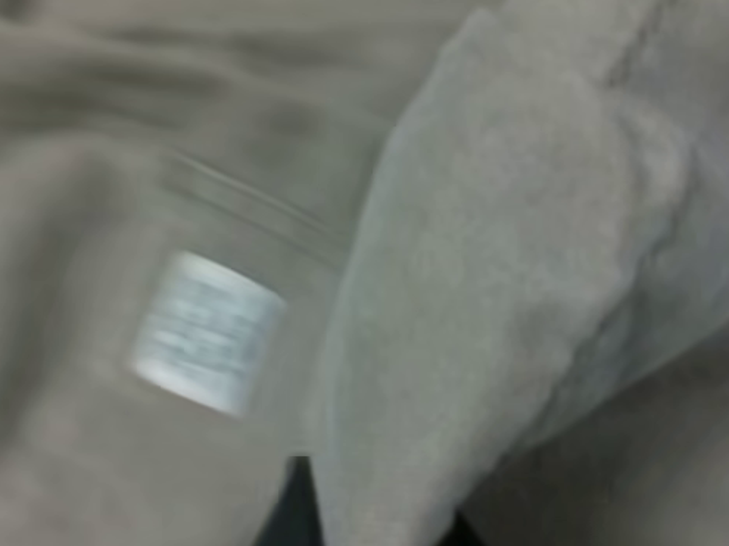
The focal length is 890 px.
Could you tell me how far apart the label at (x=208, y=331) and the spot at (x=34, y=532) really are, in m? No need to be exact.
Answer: Straight line: 0.06 m.
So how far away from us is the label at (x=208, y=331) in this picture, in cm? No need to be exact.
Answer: Approximately 19 cm.
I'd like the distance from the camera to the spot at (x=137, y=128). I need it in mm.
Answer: I'd say 196 mm.
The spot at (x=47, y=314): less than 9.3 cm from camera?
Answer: no
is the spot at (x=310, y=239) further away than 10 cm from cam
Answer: yes
